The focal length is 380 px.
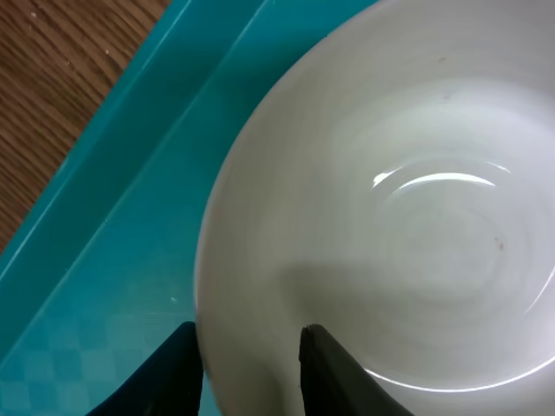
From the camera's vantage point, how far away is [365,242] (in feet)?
0.382

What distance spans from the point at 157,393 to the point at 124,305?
3.07 inches

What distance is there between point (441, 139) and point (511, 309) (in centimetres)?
5.7

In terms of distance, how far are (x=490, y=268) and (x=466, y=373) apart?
34 millimetres

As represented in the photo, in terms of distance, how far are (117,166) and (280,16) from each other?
6.8cm

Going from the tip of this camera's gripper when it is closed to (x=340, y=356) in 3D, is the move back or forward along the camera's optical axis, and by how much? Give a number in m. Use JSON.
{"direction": "back", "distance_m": 0.020}

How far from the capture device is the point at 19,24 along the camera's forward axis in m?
0.120

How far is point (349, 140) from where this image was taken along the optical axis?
0.108 metres

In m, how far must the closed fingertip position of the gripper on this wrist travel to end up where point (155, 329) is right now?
0.050

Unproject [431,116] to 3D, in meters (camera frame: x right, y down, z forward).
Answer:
(0.042, -0.025, 0.107)

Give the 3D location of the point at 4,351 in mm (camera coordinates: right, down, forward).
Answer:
(-104, 55, 134)

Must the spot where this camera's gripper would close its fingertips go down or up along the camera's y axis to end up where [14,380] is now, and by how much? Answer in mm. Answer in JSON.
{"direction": "down", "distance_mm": 33}

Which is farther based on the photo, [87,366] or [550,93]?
[87,366]

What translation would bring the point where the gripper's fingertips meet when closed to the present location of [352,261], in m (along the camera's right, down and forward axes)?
(0.030, -0.018, 0.023)

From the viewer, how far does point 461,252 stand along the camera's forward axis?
0.116 metres

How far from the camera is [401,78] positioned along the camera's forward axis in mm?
101

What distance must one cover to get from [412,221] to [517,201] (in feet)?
0.098

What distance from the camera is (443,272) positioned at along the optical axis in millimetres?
117

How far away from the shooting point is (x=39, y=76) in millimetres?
122

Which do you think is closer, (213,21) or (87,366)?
(213,21)

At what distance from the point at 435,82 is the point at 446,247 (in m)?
0.048

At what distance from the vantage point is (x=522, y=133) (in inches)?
4.26

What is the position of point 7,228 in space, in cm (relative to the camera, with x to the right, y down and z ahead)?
(-10.0, 0.8, 13.1)

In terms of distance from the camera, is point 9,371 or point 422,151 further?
point 9,371

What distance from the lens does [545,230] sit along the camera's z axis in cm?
11.5
